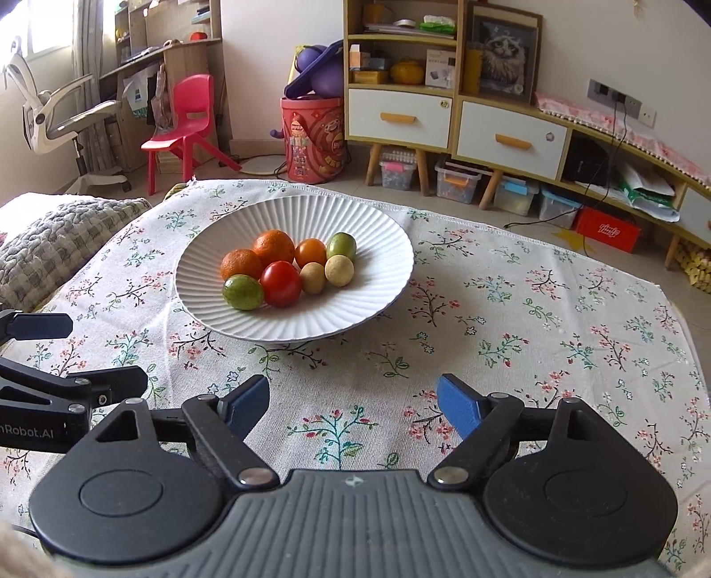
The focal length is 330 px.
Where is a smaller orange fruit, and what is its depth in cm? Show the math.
Position in the image: (309, 251)
Edge pixels: (295, 254), (325, 251)
Size in the image = √((325 − 295)² + (254 − 251)²) = 30 px
True size ≈ 2.8 cm
Distance = focal length × true size / size in the image = 330 × 2.8 / 30 = 30.8 cm
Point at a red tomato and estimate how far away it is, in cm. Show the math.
Position in the image: (280, 279)
Edge pixels: (275, 261), (287, 306)
Size in the image = √((287 − 275)² + (306 − 261)²) = 47 px
True size ≈ 3.7 cm
Distance = focal length × true size / size in the image = 330 × 3.7 / 47 = 26.0 cm
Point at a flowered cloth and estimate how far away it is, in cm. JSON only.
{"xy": [532, 319], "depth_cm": 27.8}
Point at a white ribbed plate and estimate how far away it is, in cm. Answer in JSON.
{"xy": [383, 263], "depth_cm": 28.2}
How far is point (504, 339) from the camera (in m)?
0.260
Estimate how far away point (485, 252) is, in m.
0.355
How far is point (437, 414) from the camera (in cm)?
20.8
